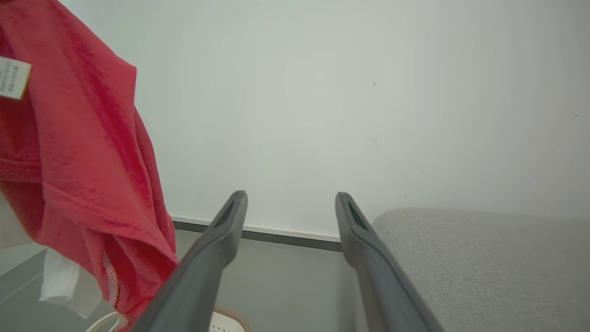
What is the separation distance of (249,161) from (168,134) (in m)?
0.319

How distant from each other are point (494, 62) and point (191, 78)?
87.0cm

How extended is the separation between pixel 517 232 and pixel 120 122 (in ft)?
1.928

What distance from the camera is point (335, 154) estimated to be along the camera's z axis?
73.1 cm

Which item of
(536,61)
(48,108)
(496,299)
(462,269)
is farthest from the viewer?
(536,61)

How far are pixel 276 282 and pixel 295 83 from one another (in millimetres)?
631

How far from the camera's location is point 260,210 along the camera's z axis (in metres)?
0.871

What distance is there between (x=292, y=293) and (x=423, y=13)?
0.854 m

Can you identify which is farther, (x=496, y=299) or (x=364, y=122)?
(x=364, y=122)

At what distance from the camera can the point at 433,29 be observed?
555 millimetres

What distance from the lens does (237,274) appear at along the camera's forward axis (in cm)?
76.8

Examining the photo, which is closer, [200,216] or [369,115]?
[369,115]

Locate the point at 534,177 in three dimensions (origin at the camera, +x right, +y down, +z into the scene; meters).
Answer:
(0.724, -0.017, 0.638)

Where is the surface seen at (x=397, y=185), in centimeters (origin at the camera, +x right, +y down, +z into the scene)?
(33.6, 0.5, 73.2)

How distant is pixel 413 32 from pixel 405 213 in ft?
1.542

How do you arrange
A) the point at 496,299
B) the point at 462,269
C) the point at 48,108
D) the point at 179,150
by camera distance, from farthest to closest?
1. the point at 179,150
2. the point at 462,269
3. the point at 496,299
4. the point at 48,108

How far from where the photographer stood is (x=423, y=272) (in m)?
0.330

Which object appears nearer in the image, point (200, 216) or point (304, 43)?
point (304, 43)

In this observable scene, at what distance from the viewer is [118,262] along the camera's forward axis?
19.3 centimetres

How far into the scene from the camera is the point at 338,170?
2.464 feet

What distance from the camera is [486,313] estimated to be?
0.822 feet

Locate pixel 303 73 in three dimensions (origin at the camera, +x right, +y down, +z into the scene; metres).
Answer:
(0.027, -0.323, 0.657)

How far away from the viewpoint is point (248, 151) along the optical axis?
784 millimetres
